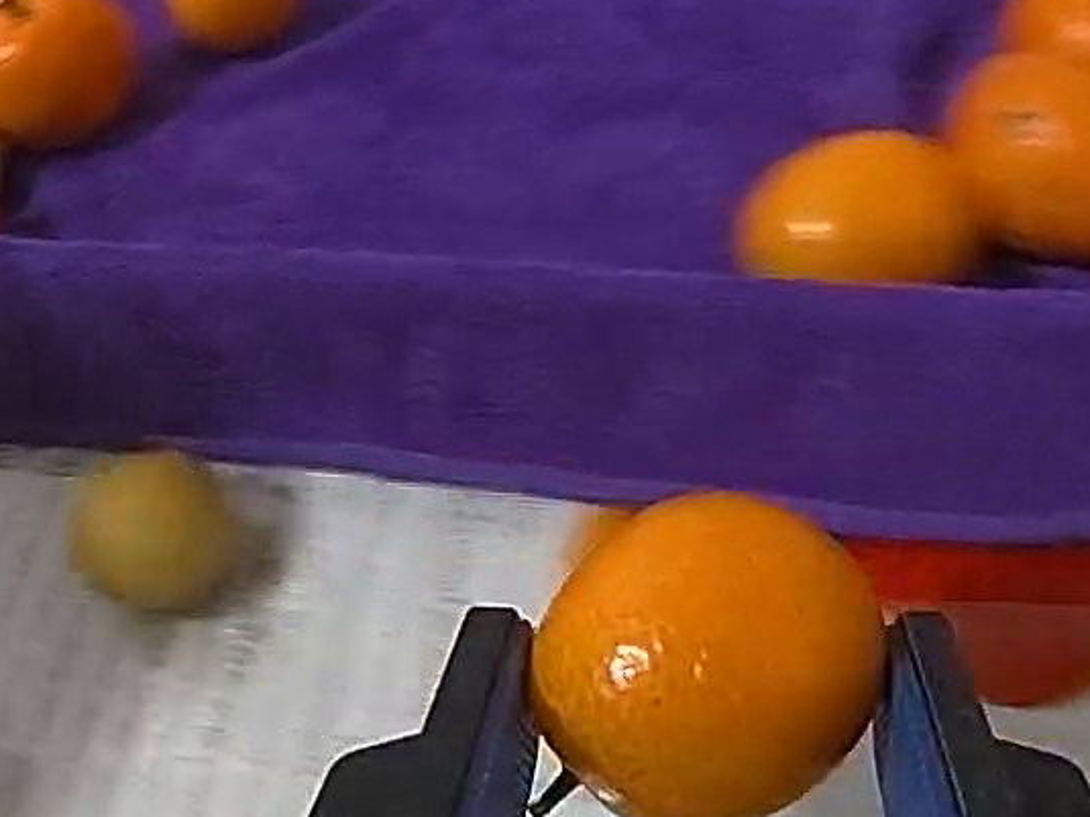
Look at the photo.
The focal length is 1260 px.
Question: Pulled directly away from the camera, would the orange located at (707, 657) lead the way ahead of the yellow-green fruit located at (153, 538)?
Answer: no

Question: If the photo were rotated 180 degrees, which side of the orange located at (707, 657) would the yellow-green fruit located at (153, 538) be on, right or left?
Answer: right

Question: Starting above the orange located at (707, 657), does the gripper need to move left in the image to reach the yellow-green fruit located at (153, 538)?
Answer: yes

